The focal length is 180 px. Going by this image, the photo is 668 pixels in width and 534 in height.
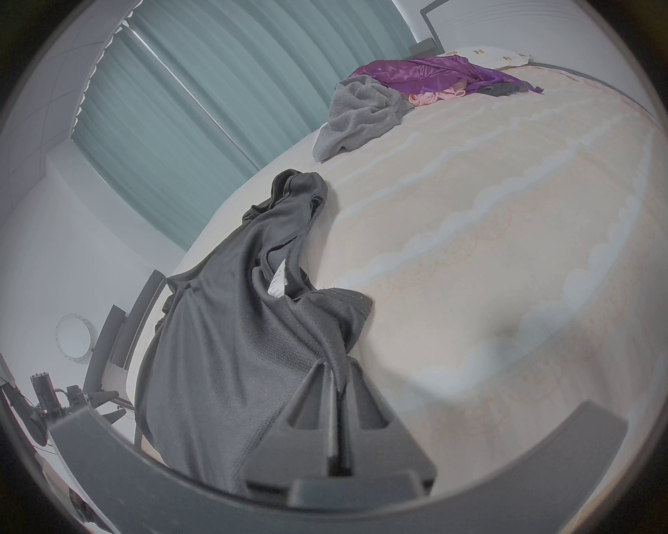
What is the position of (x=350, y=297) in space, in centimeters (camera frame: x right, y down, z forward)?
(0.9, 1.6, 9.6)

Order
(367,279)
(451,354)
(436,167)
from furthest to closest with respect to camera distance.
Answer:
(436,167) → (367,279) → (451,354)

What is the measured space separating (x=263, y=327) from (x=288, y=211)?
6.48 inches

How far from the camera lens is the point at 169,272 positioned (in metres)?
1.789

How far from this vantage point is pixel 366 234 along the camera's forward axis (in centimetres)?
13.7

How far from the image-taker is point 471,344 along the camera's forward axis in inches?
2.43

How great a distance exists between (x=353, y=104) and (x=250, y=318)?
0.362 meters

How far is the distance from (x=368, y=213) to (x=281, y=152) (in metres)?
1.556

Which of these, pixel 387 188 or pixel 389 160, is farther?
pixel 389 160

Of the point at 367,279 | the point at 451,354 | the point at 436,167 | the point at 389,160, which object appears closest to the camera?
the point at 451,354

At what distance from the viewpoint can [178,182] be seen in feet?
4.484

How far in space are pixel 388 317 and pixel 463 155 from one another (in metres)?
0.163

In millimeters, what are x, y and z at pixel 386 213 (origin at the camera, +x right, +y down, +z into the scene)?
(43, -43, 139)

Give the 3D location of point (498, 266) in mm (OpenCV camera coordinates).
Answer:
(83, 0, 71)

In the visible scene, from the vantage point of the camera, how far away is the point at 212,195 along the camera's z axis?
1.530 metres

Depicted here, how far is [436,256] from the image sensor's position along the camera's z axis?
9.5 centimetres

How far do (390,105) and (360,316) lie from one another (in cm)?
36.9

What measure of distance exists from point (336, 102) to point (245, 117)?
4.518 ft

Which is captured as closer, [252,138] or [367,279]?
[367,279]

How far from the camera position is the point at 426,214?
0.381ft

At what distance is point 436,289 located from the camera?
85mm

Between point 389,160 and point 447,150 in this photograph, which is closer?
point 447,150

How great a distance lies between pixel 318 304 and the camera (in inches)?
3.86
